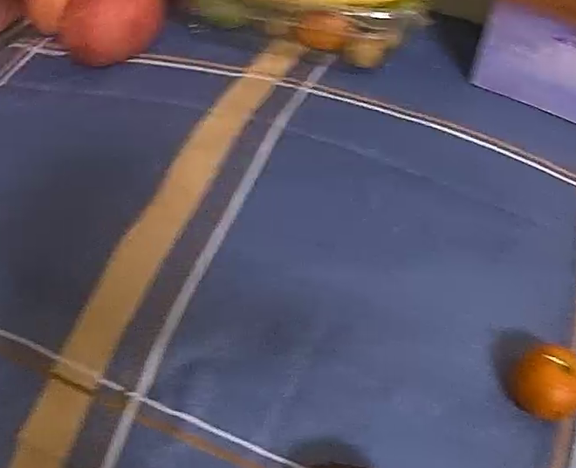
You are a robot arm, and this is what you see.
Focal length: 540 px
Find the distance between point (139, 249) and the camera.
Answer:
The camera sees point (139, 249) at a depth of 268 mm.
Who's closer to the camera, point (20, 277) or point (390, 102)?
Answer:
Of point (20, 277) and point (390, 102), the one in front from the camera's view is point (20, 277).
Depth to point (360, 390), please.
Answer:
Point (360, 390) is at a depth of 225 mm.
